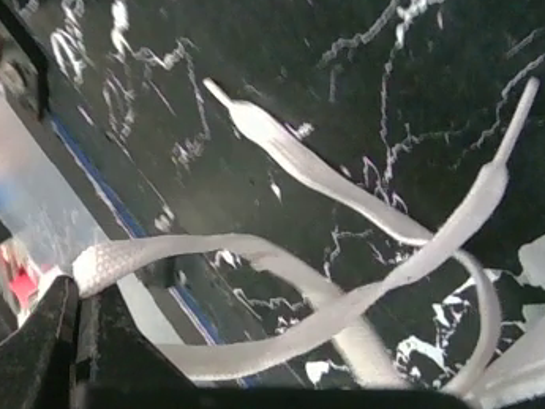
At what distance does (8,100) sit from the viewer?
481mm

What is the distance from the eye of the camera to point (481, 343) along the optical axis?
0.686ft

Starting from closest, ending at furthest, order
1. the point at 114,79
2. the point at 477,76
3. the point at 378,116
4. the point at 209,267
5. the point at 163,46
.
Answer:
1. the point at 477,76
2. the point at 378,116
3. the point at 163,46
4. the point at 114,79
5. the point at 209,267

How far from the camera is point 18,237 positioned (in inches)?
31.56

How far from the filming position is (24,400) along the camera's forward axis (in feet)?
0.242

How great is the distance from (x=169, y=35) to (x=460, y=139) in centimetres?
12.1

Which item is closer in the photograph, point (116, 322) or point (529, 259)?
point (116, 322)

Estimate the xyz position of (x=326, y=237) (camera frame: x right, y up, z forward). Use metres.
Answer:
(0.017, -0.011, 0.247)

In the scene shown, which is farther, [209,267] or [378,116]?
[209,267]

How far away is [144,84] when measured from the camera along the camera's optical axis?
293mm

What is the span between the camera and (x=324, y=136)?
21.6cm

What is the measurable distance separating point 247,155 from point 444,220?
0.084 metres

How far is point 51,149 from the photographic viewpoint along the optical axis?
45.3 centimetres

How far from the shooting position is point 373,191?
0.213m

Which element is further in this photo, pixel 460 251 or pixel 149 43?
pixel 149 43

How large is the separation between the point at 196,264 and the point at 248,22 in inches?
7.02

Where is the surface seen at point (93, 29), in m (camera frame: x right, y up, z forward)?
(-0.080, 0.079, 0.300)

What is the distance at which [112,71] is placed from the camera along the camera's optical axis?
1.021ft

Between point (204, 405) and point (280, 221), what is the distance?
232mm

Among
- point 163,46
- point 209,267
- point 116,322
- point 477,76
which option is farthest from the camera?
point 209,267

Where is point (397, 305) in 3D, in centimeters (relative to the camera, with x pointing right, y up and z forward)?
(3.9, -3.3, 23.7)

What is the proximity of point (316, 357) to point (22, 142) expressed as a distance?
0.322 m

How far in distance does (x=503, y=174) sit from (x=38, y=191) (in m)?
0.463
